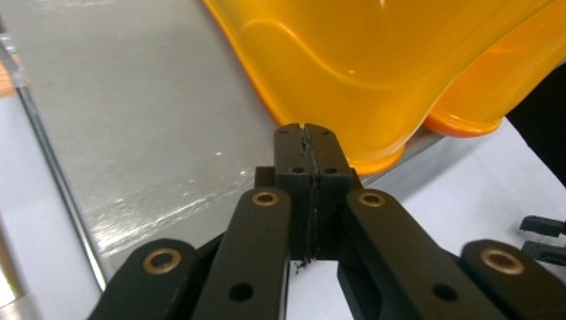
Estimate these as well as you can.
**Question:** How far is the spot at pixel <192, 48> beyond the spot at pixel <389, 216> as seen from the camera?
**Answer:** 91 mm.

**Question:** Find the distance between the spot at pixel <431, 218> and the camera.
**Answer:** 383 mm.

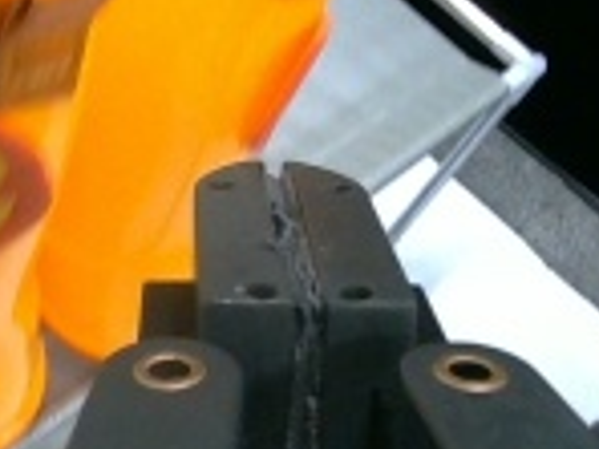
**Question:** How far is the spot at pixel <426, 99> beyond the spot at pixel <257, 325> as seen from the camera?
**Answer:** 349 mm.

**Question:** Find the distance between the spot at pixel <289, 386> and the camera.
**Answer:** 86 mm.

